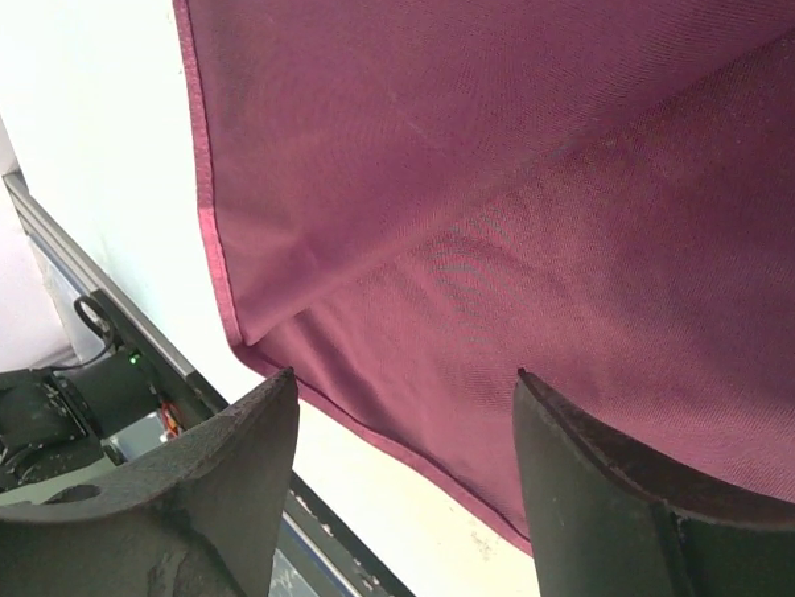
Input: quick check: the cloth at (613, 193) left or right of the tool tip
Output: right
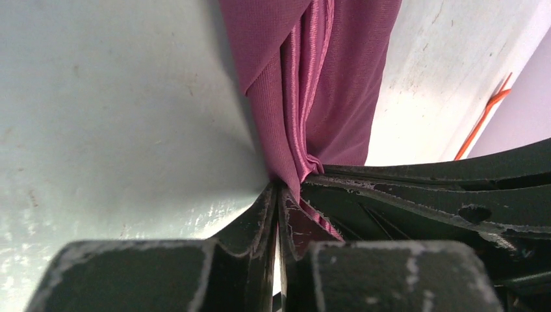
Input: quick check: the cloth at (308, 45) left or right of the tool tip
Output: right
